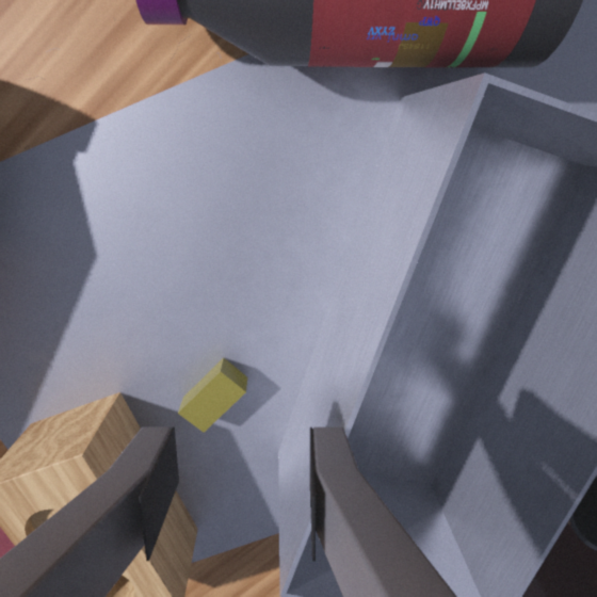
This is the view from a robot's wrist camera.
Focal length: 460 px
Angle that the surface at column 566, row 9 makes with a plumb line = 60°
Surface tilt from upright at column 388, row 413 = 90°
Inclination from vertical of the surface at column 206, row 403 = 90°
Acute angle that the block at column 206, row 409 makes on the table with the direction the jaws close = 45°
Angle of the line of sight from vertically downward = 20°
